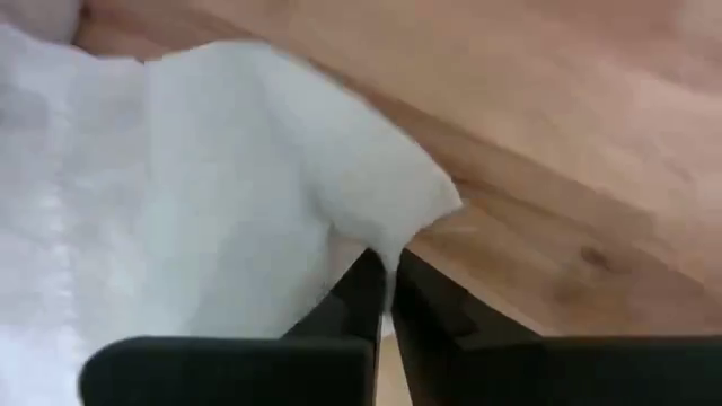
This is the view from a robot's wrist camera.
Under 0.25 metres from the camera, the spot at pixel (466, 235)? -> yes
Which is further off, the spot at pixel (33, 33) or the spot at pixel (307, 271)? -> spot at pixel (33, 33)
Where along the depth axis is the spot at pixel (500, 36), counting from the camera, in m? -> 0.144
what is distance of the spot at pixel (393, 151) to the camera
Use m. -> 0.148
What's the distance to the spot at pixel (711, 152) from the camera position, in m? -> 0.120
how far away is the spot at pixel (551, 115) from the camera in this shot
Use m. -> 0.135
